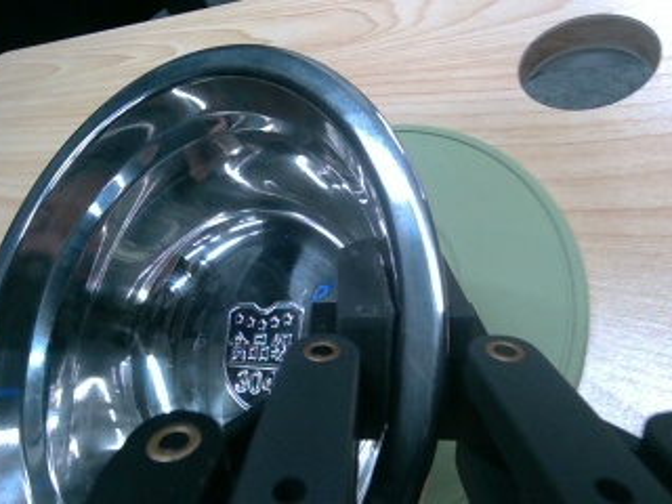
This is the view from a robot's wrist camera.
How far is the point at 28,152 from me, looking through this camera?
34.6 centimetres

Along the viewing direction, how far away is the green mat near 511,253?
15.3 centimetres

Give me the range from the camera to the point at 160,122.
15.4 centimetres

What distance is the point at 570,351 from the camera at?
13.2 centimetres

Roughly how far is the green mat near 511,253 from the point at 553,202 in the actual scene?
2.3 centimetres

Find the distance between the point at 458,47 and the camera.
20.8 centimetres

